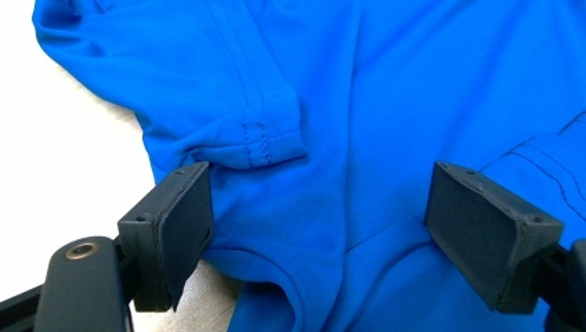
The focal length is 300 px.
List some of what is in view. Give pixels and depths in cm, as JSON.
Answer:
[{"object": "stitched sleeve hem", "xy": [259, 136], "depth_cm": 11.7}, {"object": "blue cloth", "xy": [325, 159], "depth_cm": 13.1}]

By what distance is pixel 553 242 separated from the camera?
6.4 centimetres

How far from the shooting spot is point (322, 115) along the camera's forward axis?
0.145 meters

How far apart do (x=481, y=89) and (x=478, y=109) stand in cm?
1.4

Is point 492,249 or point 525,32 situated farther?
point 525,32

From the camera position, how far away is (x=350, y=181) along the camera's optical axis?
0.137 meters

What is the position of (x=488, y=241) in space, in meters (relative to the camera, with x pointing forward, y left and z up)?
(0.074, -0.048, -0.019)

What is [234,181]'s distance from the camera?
123 millimetres

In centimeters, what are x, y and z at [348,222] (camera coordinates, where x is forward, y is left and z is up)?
(12.7, -2.4, -2.4)

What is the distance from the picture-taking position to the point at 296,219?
0.115m

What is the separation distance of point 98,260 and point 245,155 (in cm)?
6.6

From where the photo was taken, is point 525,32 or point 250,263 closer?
point 250,263

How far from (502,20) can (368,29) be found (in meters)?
0.084

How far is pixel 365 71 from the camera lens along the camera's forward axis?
16.5 centimetres

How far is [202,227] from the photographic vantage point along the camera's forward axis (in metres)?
0.088

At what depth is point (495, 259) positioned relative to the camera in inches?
2.82

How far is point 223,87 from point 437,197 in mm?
95

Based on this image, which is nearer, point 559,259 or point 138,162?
point 559,259
